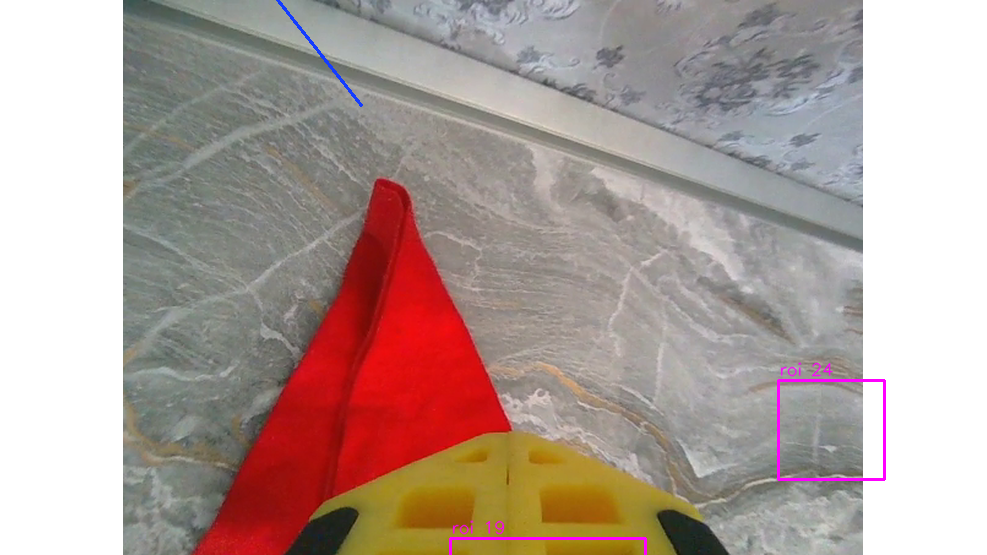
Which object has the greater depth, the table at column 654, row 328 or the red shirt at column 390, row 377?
the table
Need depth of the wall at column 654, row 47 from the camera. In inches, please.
about 7.2 inches
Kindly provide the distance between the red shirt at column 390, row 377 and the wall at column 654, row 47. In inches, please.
about 6.2 inches
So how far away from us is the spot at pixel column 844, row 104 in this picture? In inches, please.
about 7.9 inches
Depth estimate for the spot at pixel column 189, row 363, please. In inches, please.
about 5.6 inches
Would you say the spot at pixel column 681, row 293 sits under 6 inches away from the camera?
no
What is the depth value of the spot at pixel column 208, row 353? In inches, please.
about 5.7 inches
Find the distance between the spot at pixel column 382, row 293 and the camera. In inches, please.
about 6.3 inches
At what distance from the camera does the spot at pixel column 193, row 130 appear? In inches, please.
about 5.8 inches
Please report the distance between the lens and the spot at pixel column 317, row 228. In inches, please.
about 6.3 inches
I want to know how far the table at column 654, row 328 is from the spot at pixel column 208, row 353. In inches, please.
about 6.6 inches
